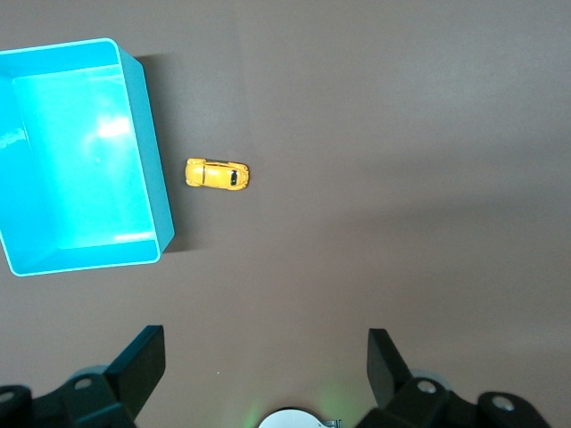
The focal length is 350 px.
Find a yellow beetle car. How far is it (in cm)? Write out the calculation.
Position in the image: (216, 174)
Opposite edges: (184, 171), (249, 177)
Apparent size = √((249 − 184)² + (177 − 171)²) = 65 px
Real size ≈ 10.7 cm
Depth = focal length × real size / apparent size = 350 × 10.7 / 65 = 57.6 cm
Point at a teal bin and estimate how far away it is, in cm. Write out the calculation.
Position in the image: (150, 152)
Opposite edges: (67, 42), (90, 269)
Apparent size = √((90 − 67)² + (269 − 42)²) = 228 px
Real size ≈ 33.3 cm
Depth = focal length × real size / apparent size = 350 × 33.3 / 228 = 51.1 cm
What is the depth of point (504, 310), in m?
0.656
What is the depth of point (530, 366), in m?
0.686
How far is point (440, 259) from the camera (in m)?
0.632
